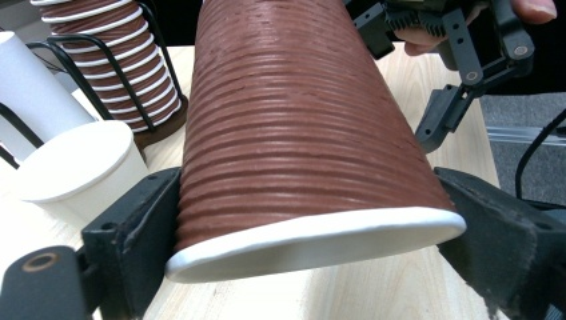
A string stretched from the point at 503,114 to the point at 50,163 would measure 1560 millimeters.
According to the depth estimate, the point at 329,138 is 65 millimeters from the camera.
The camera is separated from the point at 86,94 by 261 millimeters.
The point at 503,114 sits 1256 millimeters from the camera.
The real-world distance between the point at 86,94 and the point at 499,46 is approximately 315 millimeters.
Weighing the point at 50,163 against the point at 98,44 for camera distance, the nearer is the point at 50,163.
